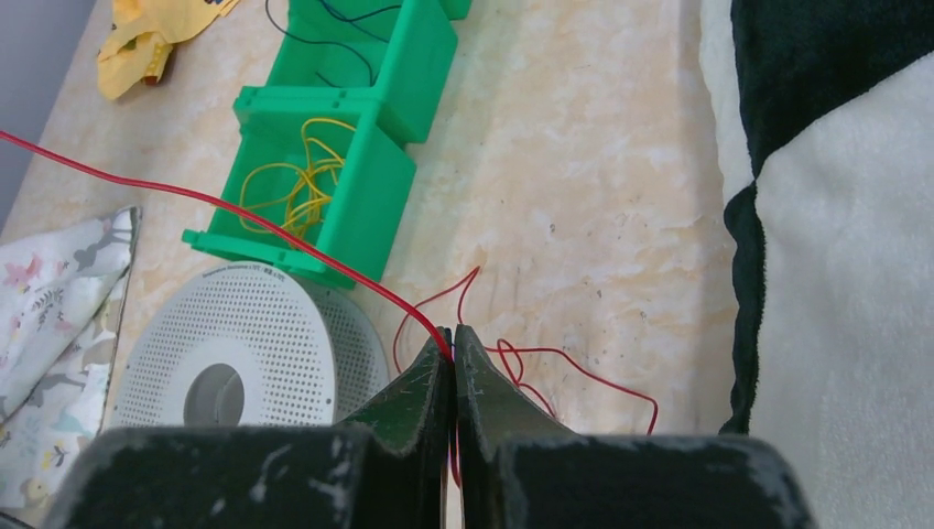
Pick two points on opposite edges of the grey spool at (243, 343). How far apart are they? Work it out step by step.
True size ≈ 18.7 cm
Edges: (136, 344), (379, 342)
Size in pixels = √((379 - 136)² + (344 - 342)²) = 243 px
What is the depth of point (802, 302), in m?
0.165
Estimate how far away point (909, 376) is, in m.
0.122
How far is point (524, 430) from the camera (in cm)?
7.3
